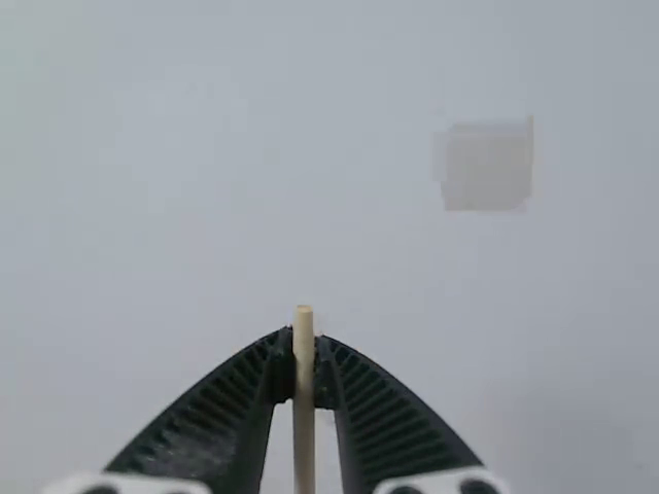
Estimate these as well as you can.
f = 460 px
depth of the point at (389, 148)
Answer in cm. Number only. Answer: 36
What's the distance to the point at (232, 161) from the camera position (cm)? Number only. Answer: 38
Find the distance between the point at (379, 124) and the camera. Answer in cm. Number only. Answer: 36
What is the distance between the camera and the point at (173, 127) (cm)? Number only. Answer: 39
